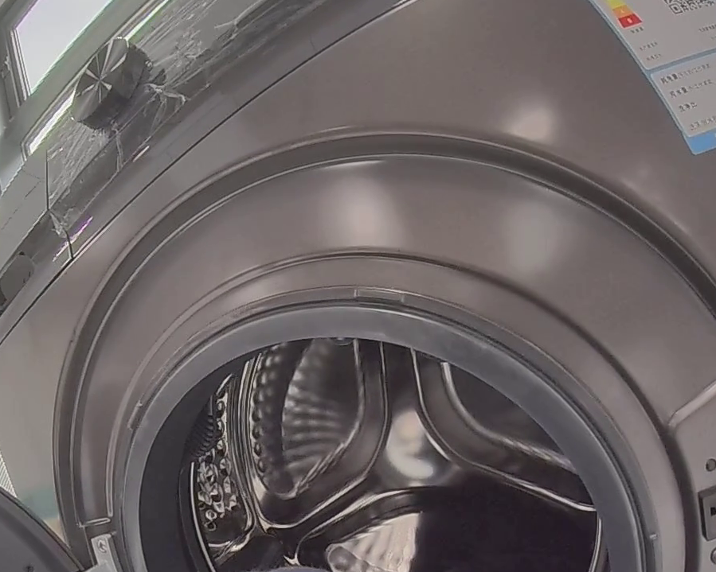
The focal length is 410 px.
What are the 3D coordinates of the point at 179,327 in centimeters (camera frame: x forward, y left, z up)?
(22.1, 10.0, -2.0)

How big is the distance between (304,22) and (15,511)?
366mm

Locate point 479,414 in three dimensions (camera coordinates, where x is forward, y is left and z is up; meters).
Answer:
(0.437, -0.136, -0.133)

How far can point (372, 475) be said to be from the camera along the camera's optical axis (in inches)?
17.95

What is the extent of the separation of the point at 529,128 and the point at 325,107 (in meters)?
0.088

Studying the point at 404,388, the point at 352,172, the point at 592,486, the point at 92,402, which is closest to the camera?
the point at 592,486

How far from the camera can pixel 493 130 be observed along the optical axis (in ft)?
0.569

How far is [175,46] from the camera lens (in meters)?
0.219

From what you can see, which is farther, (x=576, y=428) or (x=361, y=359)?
(x=361, y=359)

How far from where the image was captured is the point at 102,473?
0.236 meters

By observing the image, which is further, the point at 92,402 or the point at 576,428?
the point at 92,402

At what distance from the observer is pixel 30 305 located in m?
0.255

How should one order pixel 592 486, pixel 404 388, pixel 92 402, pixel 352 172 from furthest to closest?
1. pixel 404 388
2. pixel 92 402
3. pixel 352 172
4. pixel 592 486

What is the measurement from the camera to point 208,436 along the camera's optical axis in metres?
0.278

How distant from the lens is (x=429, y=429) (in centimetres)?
44.3

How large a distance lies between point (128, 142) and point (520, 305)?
22.3 centimetres

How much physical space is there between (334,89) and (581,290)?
135 millimetres

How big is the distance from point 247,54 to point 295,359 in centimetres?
38.6

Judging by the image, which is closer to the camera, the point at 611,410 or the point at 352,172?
the point at 611,410

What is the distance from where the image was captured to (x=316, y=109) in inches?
7.67

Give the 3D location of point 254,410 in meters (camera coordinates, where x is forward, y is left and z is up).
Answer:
(0.531, 0.138, -0.167)

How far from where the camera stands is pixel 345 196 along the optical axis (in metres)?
0.194
